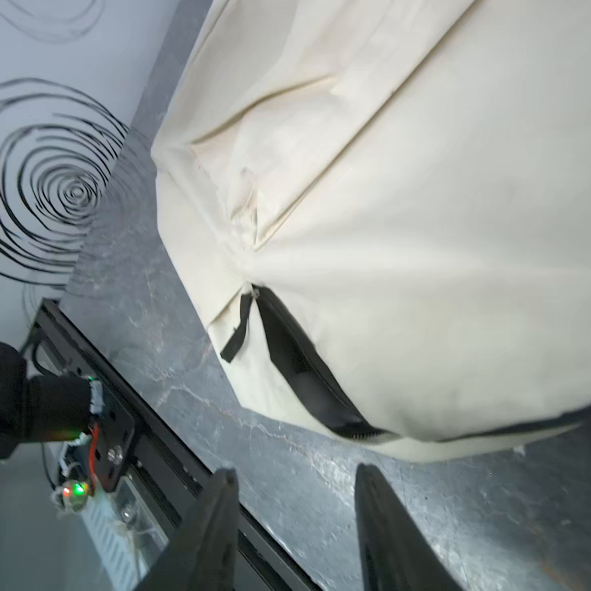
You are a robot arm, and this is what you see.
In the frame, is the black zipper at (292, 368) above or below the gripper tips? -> above
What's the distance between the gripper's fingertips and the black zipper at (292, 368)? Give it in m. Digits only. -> 0.096
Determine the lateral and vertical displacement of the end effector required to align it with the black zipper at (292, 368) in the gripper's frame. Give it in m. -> left 0.003 and down 0.033
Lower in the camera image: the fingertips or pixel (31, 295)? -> the fingertips
